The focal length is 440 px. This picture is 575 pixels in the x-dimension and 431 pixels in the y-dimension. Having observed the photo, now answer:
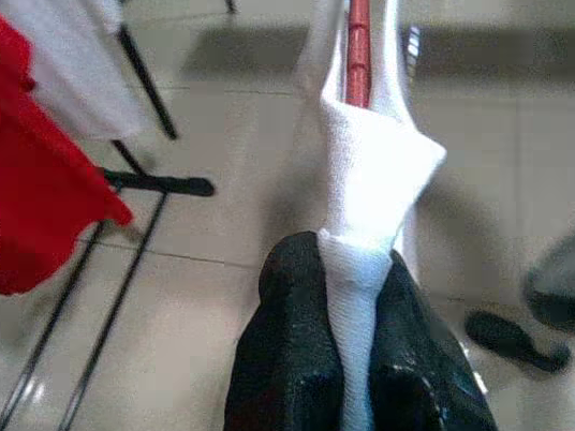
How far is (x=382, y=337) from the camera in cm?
6.2

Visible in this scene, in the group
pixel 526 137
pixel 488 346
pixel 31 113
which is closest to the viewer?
pixel 31 113

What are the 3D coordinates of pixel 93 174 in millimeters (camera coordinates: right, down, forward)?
(-350, -74, 789)

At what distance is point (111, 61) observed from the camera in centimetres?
81.2

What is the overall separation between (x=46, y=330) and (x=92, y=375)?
17.0cm

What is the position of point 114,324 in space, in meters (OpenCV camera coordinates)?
(-0.386, 0.244, 0.967)

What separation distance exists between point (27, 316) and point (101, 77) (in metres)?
0.601

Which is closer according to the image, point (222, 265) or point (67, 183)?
point (67, 183)

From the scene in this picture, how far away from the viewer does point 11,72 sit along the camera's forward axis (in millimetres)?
593

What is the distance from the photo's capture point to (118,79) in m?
0.840

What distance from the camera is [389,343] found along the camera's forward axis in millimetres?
61

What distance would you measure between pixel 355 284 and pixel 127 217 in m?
0.912

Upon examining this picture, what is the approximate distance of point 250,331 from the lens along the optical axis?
0.067 m

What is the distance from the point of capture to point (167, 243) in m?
1.039

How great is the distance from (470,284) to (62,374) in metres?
0.884

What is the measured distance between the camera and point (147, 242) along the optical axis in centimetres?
105.6

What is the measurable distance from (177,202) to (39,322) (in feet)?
1.382

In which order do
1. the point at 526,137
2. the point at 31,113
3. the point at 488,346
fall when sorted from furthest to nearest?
1. the point at 526,137
2. the point at 488,346
3. the point at 31,113

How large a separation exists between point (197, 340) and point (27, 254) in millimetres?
365

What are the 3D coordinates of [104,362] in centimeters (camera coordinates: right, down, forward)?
(-39.1, 31.6, 92.6)

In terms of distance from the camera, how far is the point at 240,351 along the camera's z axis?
66mm

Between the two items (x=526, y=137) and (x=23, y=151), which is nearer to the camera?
(x=23, y=151)

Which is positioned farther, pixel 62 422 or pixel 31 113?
pixel 62 422
